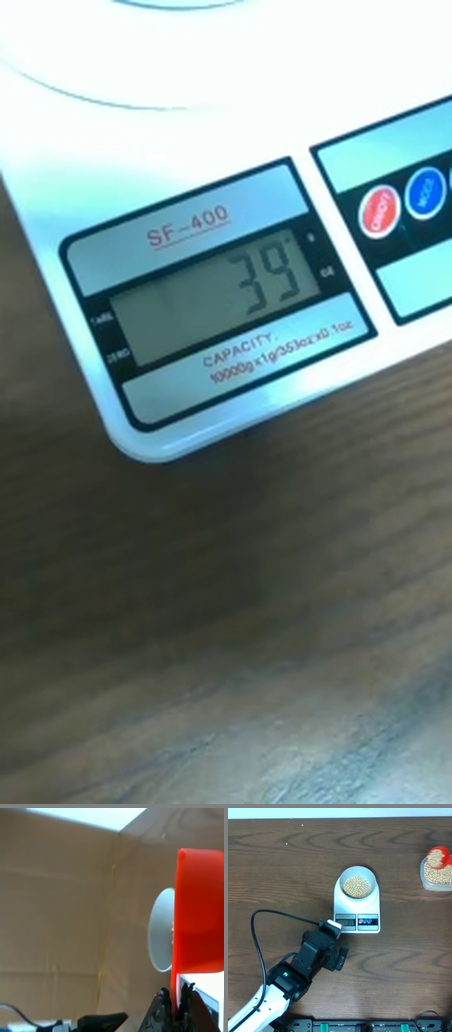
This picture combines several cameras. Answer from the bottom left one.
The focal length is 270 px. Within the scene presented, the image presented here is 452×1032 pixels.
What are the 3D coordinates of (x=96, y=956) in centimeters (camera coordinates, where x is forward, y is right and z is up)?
(118.8, -5.7, -15.2)

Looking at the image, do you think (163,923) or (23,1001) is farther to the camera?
(23,1001)

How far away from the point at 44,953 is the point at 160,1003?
1.102 meters

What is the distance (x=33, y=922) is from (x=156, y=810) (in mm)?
655

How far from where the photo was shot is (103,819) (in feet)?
3.358

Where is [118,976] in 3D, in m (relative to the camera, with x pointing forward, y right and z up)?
(0.918, 0.026, -0.186)

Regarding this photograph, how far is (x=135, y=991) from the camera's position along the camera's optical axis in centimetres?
74.1

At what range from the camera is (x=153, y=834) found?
0.719 metres

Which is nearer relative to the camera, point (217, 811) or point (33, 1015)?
point (217, 811)

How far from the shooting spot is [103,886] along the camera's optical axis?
1162 millimetres

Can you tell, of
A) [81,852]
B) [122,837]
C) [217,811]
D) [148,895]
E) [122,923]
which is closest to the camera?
[217,811]

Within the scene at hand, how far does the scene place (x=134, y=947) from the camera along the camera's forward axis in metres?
0.786

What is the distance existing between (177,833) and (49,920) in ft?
2.320

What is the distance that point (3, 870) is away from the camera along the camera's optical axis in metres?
1.090

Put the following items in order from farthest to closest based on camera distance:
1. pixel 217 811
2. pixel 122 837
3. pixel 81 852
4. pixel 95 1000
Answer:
pixel 95 1000, pixel 81 852, pixel 122 837, pixel 217 811

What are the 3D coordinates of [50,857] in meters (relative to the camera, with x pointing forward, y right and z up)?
(1.112, -0.226, 0.242)

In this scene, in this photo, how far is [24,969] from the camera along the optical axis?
3.753 ft

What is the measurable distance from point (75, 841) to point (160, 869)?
570 mm

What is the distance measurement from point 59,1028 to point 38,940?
0.728m

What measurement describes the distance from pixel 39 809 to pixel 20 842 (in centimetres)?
14.2

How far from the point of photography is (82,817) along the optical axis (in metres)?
1.057

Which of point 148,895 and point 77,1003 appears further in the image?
point 77,1003

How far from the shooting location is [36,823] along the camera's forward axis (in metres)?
1.089
